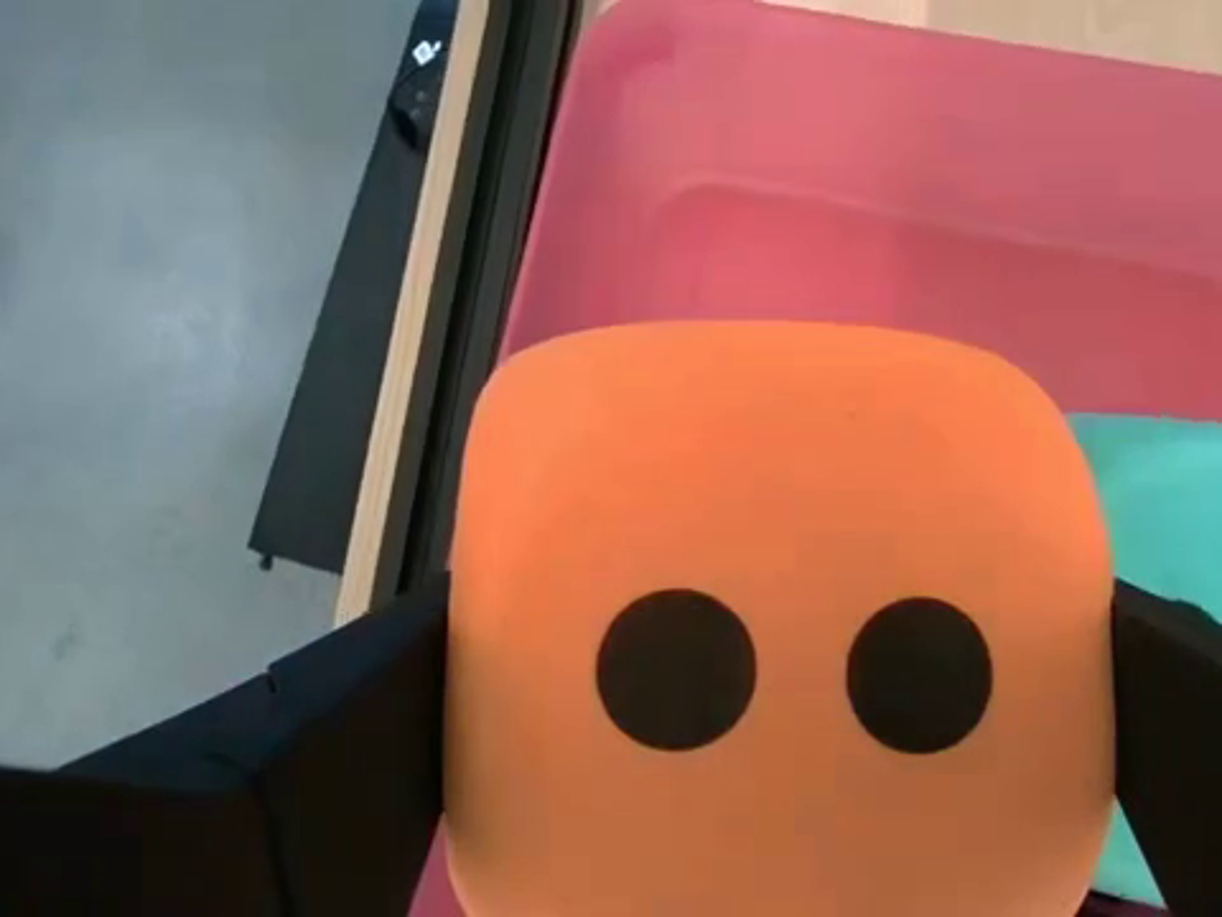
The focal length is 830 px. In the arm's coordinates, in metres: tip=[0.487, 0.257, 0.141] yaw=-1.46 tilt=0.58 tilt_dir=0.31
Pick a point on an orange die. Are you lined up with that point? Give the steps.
Orange die: pixel (777, 635)
Where the gripper would land: (755, 611)
Gap right in the picture ~ 0.004 m
Gap up in the picture ~ -0.003 m
Picture right, in the arm's axes = (cos(yaw), sin(yaw)) = (cos(-1.46), sin(-1.46)) = (0.111, -0.994)
Picture up, in the arm's axes = (-sin(yaw), cos(yaw)) = (0.994, 0.111)
Move = gap right * picture right + gap up * picture up = 0.004 * (0.111, -0.994) + (-0.003) * (0.994, 0.111) = (-0.003, -0.004) m
Goal = tip + move = (0.487, 0.257) + (-0.003, -0.004) = (0.484, 0.253) m
Length of the move = sqrt((-0.003)**2 + (-0.004)**2) = 0.005 m
Lined up (within 0.02 m)? 0.005 < 0.02, so yes
